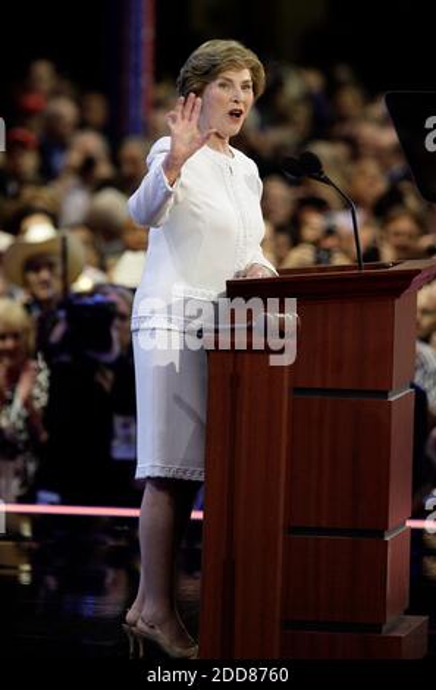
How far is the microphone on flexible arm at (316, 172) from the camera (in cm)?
998.3
